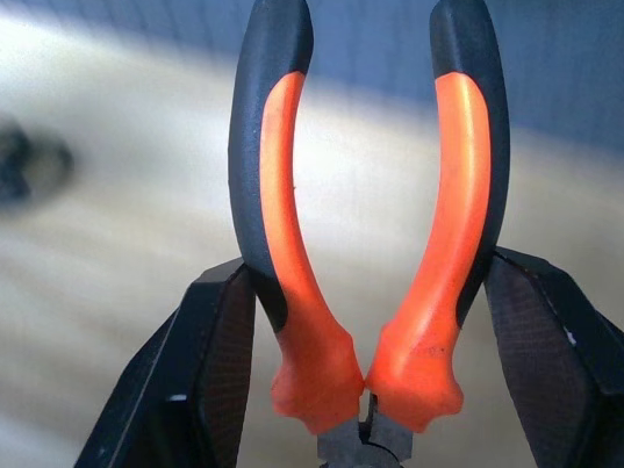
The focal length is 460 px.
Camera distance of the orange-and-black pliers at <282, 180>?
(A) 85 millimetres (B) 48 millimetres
(A) 85 millimetres
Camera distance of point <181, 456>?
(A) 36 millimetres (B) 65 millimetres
(B) 65 millimetres
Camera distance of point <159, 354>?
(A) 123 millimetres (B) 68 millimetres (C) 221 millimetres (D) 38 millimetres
(B) 68 millimetres
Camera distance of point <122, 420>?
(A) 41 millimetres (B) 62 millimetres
(B) 62 millimetres
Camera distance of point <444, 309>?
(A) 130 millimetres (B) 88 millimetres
(B) 88 millimetres
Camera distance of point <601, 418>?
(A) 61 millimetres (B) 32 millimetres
(A) 61 millimetres
